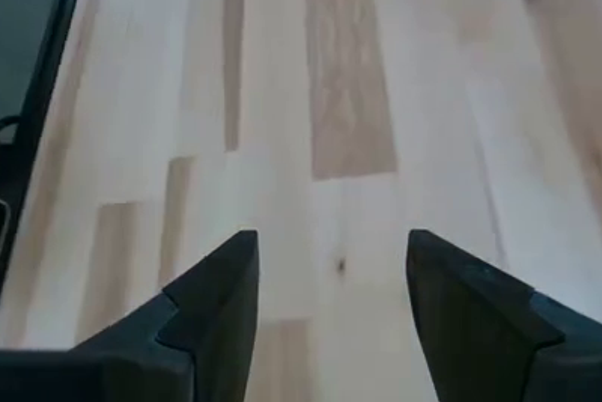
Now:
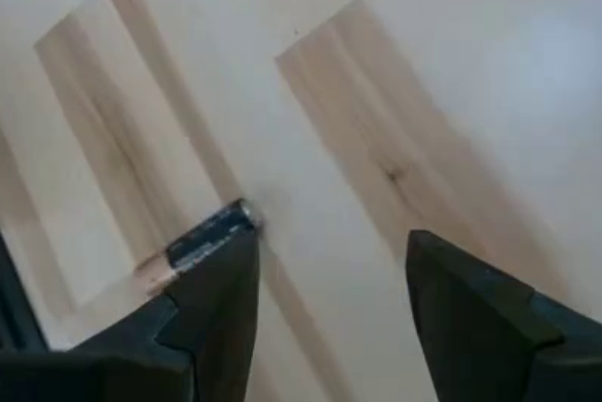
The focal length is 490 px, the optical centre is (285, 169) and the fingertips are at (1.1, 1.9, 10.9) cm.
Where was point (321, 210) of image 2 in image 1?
out of view
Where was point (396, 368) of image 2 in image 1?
out of view
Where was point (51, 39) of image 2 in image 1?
[112, 208]
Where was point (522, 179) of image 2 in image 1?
out of view
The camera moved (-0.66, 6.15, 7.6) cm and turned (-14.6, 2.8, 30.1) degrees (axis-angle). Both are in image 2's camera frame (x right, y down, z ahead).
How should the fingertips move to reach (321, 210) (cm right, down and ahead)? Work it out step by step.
Match in image 1: out of view, so can't triangulate
Depth by eye ≈ 17.0 cm
Right of the camera = (x − centre x) × depth / focal length = (321 − 285) × 17.0 / 490 = 1.2 cm
Down from the camera = (y − centre y) × depth / focal length = (210 − 169) × 17.0 / 490 = 1.4 cm
Offset = (right, down, depth) − fingertips = (1.2, 1.4, 17.0) − (1.1, 1.9, 10.9) = (0.1, -0.5, 6.1) cm
Between the fingers? no
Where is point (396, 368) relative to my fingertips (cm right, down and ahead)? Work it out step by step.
Match in image 1: out of view, so can't triangulate
Depth by eye ≈ 15.8 cm
Right of the camera = (x − centre x) × depth / focal length = (396 − 285) × 15.8 / 490 = 3.6 cm
Down from the camera = (y − centre y) × depth / focal length = (368 − 169) × 15.8 / 490 = 6.4 cm
Offset = (right, down, depth) − fingertips = (3.6, 6.4, 15.8) − (1.1, 1.9, 10.9) = (2.5, 4.5, 4.9) cm
Between the fingers? no
